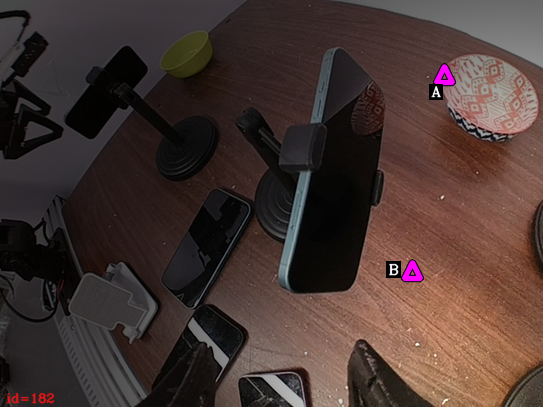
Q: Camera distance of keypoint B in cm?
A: 25.4 cm.
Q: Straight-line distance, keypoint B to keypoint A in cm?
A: 21.5 cm.
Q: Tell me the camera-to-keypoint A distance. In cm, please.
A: 26.1 cm.
